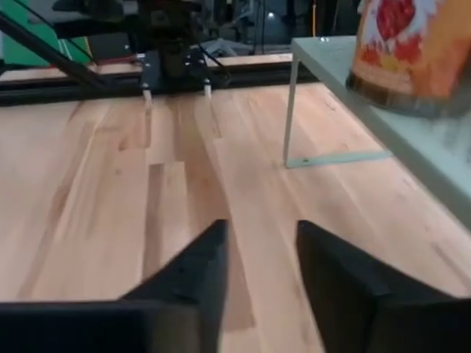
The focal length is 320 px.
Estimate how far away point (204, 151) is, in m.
0.424
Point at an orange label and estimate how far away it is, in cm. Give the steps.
Position in the image: (418, 33)
Edges: (358, 32), (469, 50)
Size in the image = sqrt((469 - 358)**2 + (50 - 32)**2) = 112 px
True size ~ 5.8 cm
Distance from the camera = focal length * true size / size in the image = 320 * 5.8 / 112 = 16.6 cm
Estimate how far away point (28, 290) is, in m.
0.259
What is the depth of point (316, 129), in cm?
46.9
